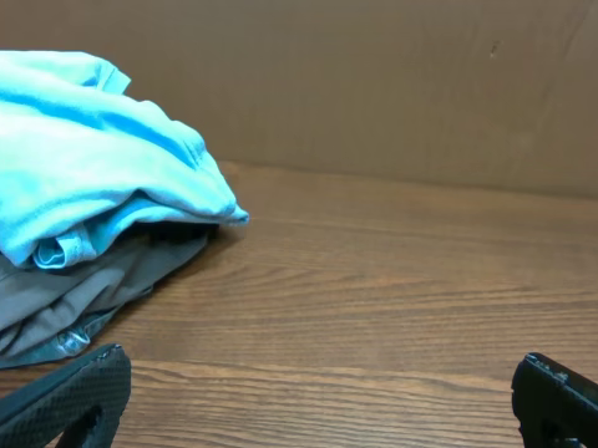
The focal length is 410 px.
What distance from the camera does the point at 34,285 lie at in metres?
0.253

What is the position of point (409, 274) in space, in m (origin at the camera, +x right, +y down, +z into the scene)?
(0.115, 0.052, 0.412)

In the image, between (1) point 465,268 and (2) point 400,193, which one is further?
(2) point 400,193

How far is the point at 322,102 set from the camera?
0.563 meters

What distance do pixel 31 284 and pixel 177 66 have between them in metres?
0.378

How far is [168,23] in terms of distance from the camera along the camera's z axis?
0.511 m

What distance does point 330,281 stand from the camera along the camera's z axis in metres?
0.390

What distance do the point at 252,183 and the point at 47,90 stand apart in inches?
10.93

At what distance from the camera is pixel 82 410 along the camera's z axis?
0.081 meters

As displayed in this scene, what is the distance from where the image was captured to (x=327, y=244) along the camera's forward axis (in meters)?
0.446

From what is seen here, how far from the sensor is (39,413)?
0.069 metres

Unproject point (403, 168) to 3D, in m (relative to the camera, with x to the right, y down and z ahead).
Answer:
(0.162, -0.086, 0.618)

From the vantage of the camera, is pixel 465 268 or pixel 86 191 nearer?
pixel 86 191

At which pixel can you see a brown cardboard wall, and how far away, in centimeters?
(424, 87), 54.6 centimeters

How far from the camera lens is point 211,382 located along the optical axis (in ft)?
0.931

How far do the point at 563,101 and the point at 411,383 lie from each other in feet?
1.611

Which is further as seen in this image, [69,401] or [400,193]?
[400,193]

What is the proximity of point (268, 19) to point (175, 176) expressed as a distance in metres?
0.286
